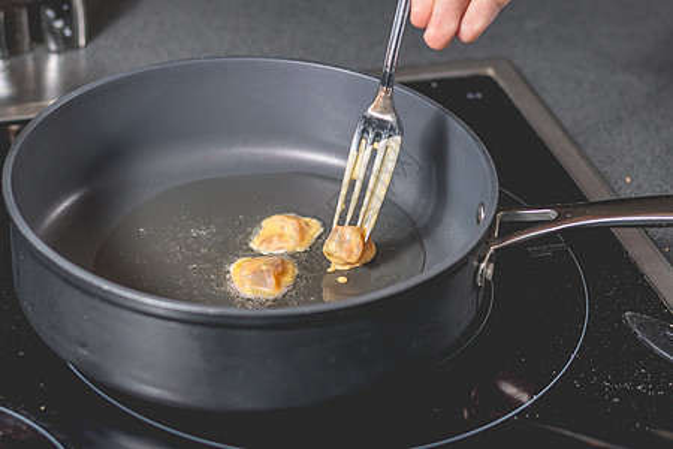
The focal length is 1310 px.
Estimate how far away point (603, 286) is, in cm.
67.7
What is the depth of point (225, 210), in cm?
70.8
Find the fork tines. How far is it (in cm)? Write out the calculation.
Pixel: (374, 171)
Endpoints: (356, 225), (383, 117)
Size in pixels = √((383 − 356)² + (225 − 117)²) = 111 px
Real size ≈ 5.7 cm
Depth = focal length × real size / size in pixels = 1310 × 5.7 / 111 = 67.3 cm
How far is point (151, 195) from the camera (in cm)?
72.0
